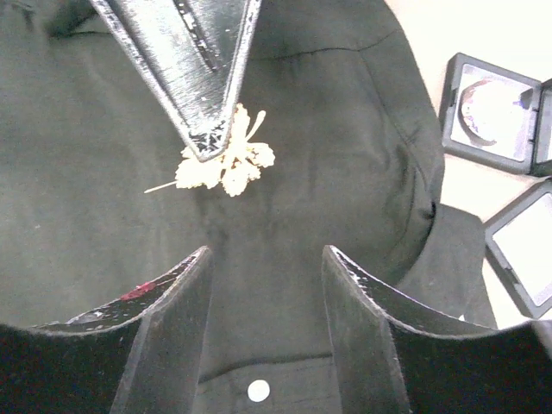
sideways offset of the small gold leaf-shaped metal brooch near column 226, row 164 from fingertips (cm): left by 1.8
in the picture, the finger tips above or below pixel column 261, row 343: above
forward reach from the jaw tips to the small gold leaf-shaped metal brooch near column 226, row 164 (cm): 2.9
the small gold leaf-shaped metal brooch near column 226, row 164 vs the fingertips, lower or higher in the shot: higher
